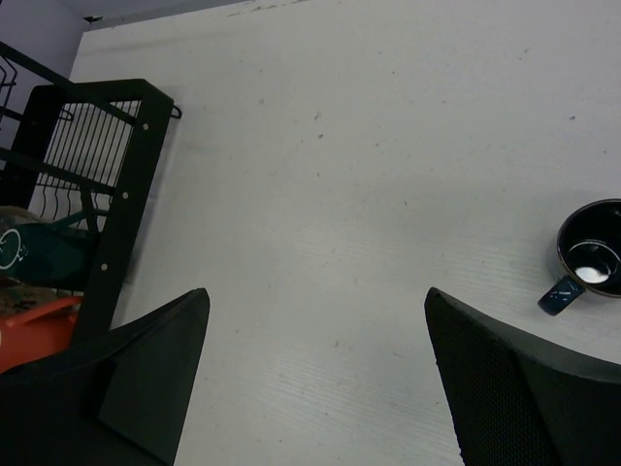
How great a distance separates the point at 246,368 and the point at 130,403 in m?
0.351

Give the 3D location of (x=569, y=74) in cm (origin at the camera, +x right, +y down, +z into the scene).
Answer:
(22.5, -14.8, 33.8)

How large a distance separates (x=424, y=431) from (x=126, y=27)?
0.757 meters

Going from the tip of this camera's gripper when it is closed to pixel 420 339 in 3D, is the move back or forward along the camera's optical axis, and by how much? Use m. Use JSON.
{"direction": "forward", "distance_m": 0.198}

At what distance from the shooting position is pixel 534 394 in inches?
2.82

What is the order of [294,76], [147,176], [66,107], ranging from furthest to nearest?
1. [66,107]
2. [147,176]
3. [294,76]

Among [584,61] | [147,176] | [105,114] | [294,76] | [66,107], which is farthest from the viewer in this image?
[66,107]

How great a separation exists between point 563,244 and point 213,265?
0.362 meters

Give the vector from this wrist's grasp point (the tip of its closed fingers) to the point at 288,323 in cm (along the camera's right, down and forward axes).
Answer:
(-3.0, 7.2, 25.8)

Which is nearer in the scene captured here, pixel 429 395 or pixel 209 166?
pixel 429 395

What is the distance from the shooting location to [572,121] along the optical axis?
0.329 meters

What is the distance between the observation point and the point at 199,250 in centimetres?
48.2

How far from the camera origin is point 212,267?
468 mm

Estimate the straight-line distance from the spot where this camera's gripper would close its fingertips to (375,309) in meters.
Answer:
0.234

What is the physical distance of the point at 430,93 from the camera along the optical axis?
391mm

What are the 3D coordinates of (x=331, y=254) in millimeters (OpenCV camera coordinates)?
(14, 17, 402)

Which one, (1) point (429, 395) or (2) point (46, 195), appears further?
(2) point (46, 195)

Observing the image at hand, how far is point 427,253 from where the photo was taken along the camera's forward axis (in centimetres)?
36.1

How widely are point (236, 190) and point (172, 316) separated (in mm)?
380

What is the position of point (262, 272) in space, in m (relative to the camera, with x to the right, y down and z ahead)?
(-0.063, 0.038, 0.435)

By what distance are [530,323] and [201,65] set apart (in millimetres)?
529

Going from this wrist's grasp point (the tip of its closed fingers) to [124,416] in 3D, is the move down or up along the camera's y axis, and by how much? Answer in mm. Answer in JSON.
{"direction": "down", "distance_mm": 21}

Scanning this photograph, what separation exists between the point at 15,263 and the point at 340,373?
1.218 feet

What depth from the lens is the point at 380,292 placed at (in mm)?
372

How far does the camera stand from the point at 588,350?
0.293m

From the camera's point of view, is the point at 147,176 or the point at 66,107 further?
the point at 66,107

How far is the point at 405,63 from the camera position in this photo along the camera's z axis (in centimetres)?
41.0
